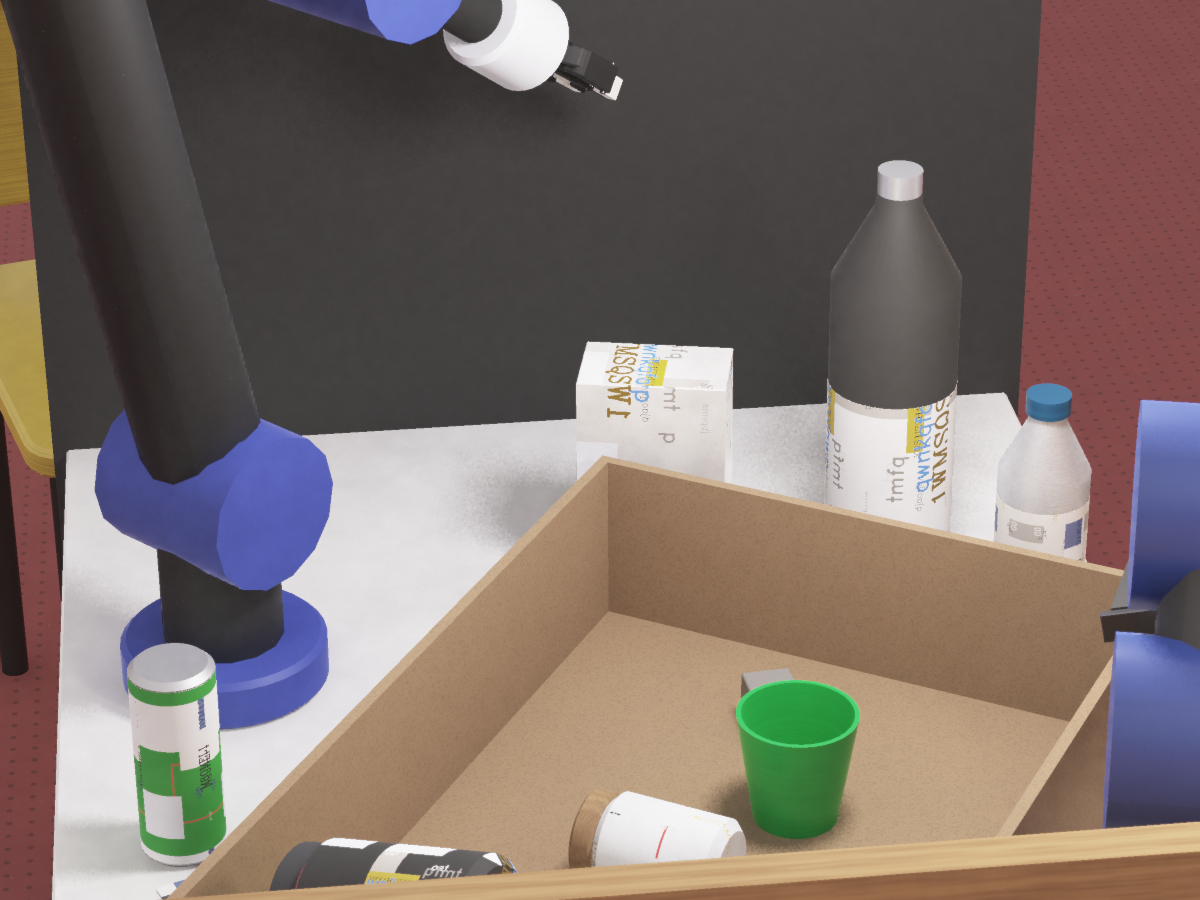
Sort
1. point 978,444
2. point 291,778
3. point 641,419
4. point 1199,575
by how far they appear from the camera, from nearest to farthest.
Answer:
point 1199,575 → point 291,778 → point 641,419 → point 978,444

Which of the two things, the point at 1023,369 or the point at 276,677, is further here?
the point at 1023,369

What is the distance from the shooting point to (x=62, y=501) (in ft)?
8.608

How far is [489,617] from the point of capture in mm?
2203

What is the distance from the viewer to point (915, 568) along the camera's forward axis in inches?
89.01

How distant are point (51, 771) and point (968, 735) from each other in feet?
4.817

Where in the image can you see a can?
(177, 753)

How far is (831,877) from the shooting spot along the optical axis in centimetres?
136.2

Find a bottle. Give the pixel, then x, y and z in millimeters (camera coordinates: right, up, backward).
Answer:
[894, 361], at (196, 59, -2304)

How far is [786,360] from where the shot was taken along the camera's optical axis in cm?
264.1

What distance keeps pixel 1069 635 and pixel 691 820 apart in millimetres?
319

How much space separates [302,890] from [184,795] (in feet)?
2.482

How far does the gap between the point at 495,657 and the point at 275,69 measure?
50.7 centimetres

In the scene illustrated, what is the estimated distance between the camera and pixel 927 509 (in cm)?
236.6

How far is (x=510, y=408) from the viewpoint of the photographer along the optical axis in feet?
8.634

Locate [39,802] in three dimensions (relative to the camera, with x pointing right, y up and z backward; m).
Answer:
(-0.555, -0.349, -3.429)

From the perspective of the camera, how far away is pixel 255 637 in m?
2.269

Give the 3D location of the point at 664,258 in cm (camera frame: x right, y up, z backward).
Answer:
(4.8, 14.3, -258.7)

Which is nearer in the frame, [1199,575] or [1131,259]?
[1199,575]
